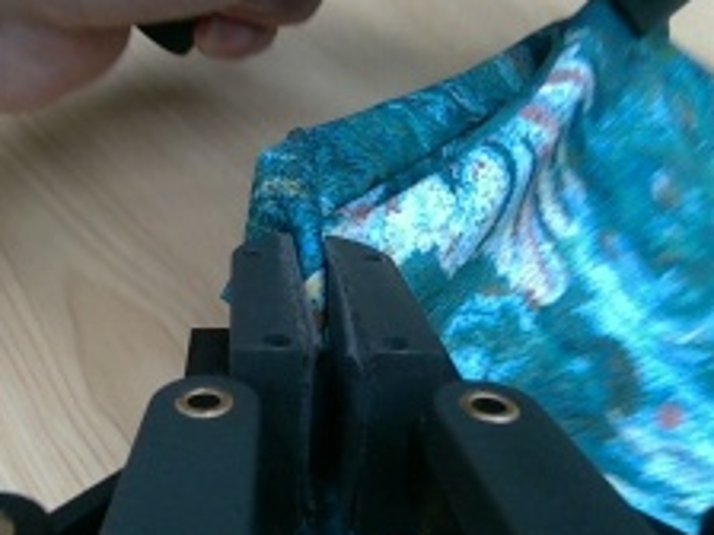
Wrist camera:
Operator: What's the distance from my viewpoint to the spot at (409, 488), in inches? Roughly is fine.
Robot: 3 in.
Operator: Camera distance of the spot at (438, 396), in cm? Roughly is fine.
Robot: 7 cm.
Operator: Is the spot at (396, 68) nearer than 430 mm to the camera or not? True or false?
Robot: True.
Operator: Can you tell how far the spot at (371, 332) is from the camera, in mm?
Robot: 80 mm.
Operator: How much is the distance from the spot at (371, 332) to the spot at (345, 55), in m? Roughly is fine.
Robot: 0.16 m.
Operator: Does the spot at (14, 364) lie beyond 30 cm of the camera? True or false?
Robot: False.
